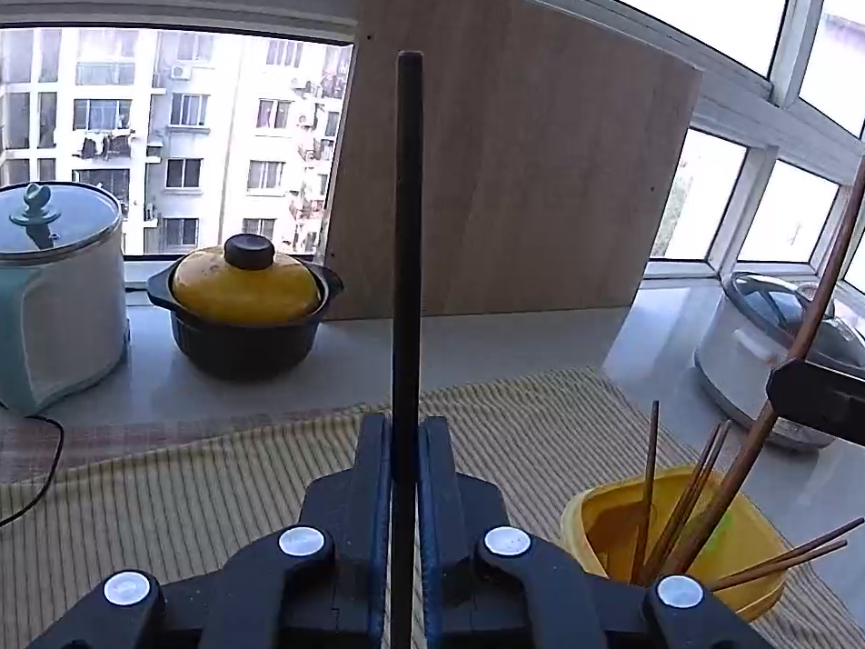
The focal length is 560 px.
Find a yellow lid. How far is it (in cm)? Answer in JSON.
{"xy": [248, 284], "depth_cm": 51.2}
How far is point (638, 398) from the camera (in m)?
0.662
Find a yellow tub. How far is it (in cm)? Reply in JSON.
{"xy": [752, 530], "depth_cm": 28.7}
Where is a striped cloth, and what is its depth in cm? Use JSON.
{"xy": [561, 427], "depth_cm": 56.5}
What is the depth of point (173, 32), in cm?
53.3
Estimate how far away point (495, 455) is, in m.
0.511
